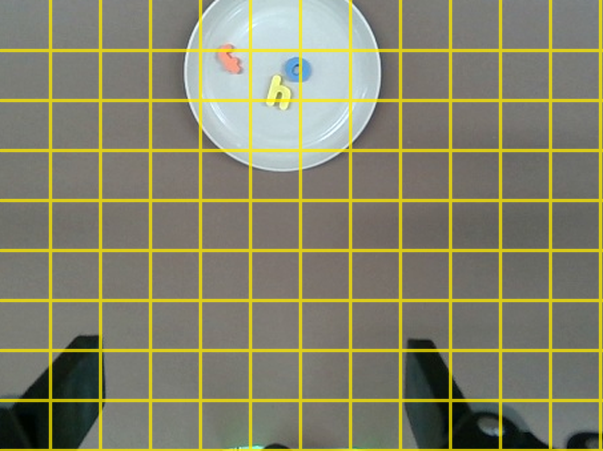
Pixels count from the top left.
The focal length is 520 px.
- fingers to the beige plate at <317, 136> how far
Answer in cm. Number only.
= 40
